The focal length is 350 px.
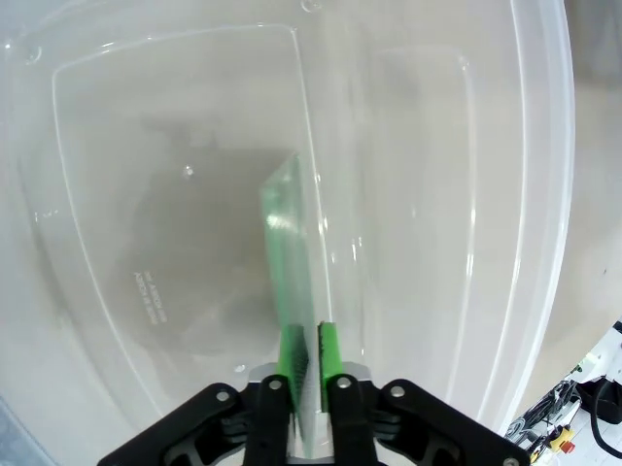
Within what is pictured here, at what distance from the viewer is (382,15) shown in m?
0.15

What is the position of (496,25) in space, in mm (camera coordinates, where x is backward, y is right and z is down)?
(-89, 61, -70)

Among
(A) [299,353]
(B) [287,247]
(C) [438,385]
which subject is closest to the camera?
(A) [299,353]

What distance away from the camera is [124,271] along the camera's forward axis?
0.495 feet

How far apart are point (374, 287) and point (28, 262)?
0.623 ft

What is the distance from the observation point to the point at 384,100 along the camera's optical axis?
0.554 feet

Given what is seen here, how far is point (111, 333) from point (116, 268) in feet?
0.12

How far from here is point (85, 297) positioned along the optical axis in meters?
0.15

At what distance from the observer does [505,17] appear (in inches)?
3.25

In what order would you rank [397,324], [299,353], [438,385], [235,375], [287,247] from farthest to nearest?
[438,385], [397,324], [235,375], [287,247], [299,353]

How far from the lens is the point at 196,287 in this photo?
0.547 ft

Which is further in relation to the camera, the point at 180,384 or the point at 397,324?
the point at 397,324

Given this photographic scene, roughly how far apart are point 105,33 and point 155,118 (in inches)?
1.85

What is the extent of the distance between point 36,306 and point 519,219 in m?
0.22

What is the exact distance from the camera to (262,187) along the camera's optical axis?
155 mm

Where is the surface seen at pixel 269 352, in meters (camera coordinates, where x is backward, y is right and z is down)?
(-0.192, -0.024, 0.066)

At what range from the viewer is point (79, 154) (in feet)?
0.41

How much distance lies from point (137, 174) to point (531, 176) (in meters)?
0.15

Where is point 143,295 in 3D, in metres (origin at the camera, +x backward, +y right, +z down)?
(-0.158, -0.083, 0.028)

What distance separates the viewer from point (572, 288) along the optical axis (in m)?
0.33

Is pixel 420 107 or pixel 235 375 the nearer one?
pixel 420 107

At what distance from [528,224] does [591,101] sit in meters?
0.27

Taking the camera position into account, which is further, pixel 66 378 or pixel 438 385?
pixel 438 385
